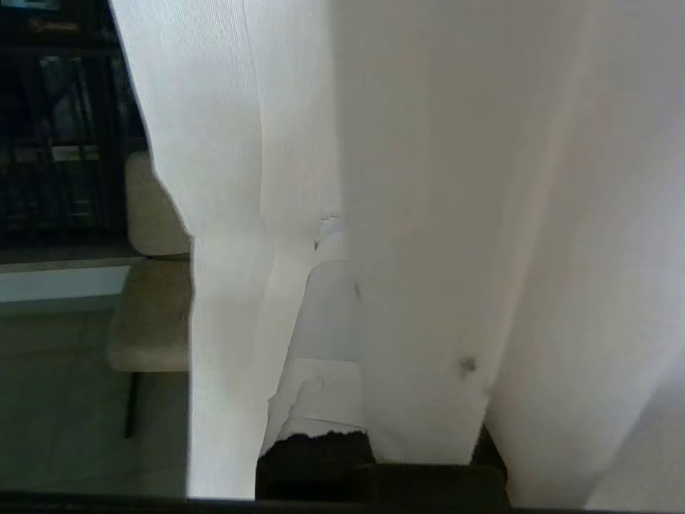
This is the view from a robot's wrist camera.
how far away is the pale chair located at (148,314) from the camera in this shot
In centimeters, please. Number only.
148.5
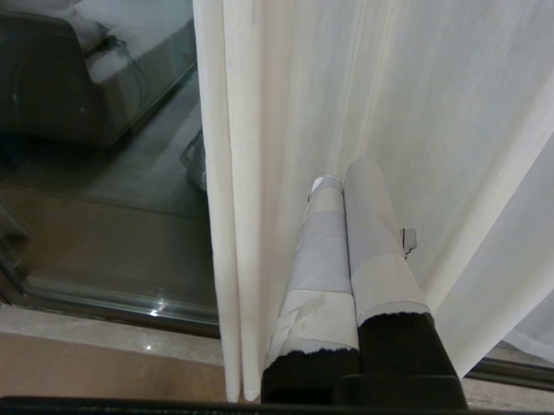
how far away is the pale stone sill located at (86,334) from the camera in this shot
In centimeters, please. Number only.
121.5
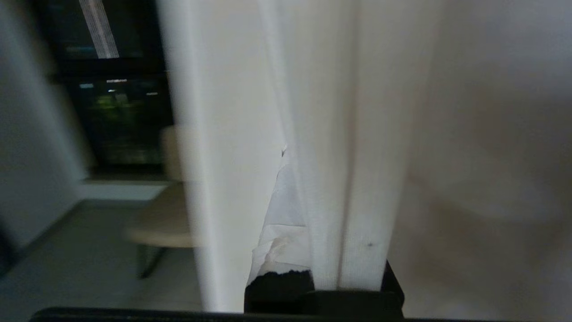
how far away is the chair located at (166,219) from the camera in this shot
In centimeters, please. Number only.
165.3
